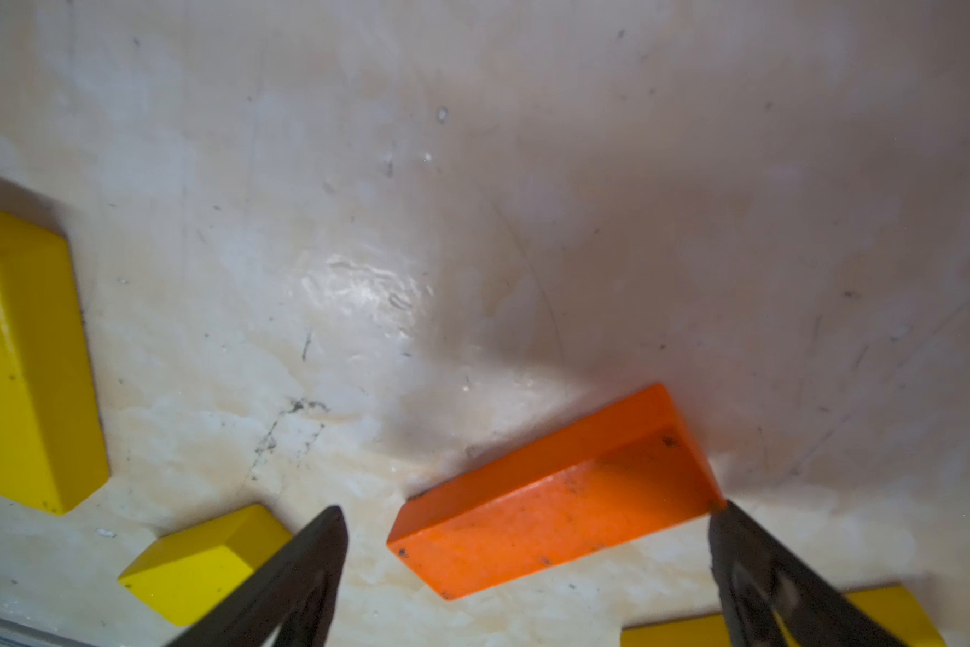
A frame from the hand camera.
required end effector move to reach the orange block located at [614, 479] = 22 mm right, 18 mm up, 1 mm forward
